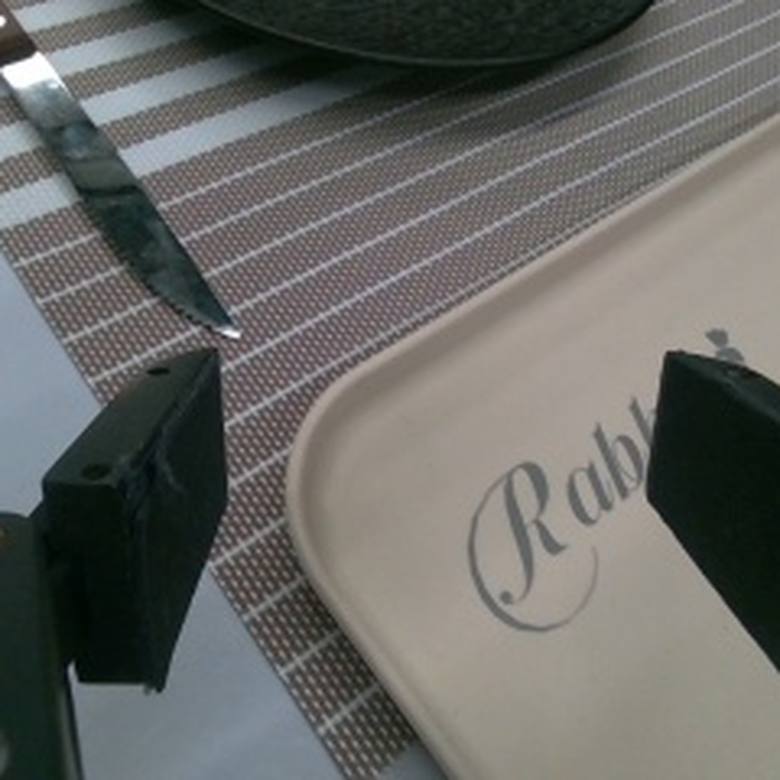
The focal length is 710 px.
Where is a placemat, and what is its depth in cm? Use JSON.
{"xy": [365, 186], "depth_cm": 20.2}
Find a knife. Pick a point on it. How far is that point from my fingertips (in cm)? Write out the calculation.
Where the fingertips would meet: pixel (430, 402), depth ≈ 11.2 cm
Knife: pixel (144, 242), depth ≈ 17.9 cm
Ahead = object depth - fingertip depth = 17.9 - 11.2 = 6.7 cm
Right of the fingertips ≈ -6.6 cm
Down from the fingertips ≈ -4.0 cm
Distance = sqrt(ahead^2 + right^2 + down^2) = sqrt(6.7^2 + (-6.6)^2 + (-4.0)^2) = 10.2 cm
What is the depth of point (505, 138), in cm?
22.0
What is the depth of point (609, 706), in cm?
14.0
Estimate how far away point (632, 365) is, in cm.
18.1
